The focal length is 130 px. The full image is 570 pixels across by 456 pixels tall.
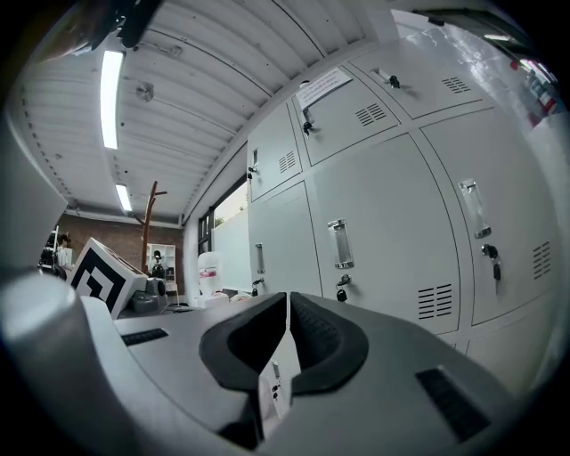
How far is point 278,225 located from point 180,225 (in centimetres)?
461.7

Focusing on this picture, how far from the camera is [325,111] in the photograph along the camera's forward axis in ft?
1.146

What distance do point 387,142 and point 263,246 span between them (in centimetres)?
46.3

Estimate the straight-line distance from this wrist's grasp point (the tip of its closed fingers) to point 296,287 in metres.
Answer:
0.272

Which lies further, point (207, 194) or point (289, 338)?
point (207, 194)

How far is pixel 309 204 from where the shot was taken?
1.169ft

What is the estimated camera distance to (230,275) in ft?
6.932

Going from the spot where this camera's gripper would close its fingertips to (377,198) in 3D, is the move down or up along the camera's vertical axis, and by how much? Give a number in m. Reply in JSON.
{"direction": "up", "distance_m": 0.112}

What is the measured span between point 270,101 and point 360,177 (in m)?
1.643

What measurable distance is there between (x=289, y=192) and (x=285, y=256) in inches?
7.71

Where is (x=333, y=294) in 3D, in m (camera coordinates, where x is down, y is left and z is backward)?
(0.156, -0.107, -0.282)

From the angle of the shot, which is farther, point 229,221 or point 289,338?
point 229,221

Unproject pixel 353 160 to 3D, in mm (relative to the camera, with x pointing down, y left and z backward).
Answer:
(-159, -159, -286)

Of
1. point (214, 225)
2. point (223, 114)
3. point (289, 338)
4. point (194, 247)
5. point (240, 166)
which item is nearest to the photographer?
point (289, 338)

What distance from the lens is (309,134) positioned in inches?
15.10

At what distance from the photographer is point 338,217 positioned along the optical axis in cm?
29.8

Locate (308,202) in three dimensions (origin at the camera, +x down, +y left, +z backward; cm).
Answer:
(-6.6, -6.0, -36.1)

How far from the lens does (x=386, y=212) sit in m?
0.231

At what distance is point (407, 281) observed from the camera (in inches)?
7.42

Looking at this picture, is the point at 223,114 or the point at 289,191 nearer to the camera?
the point at 289,191

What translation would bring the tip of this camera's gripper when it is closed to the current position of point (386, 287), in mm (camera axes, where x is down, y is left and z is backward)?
(64, -200, -105)

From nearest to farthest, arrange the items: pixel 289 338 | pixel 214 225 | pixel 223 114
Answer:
1. pixel 289 338
2. pixel 223 114
3. pixel 214 225

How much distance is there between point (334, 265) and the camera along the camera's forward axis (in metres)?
0.291

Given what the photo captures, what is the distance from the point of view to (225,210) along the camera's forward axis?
2575 mm

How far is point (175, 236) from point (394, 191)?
495.6 cm

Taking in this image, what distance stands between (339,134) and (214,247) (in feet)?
9.945

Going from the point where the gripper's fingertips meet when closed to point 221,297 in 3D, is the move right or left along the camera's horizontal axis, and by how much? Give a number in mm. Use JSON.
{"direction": "left", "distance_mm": 690}
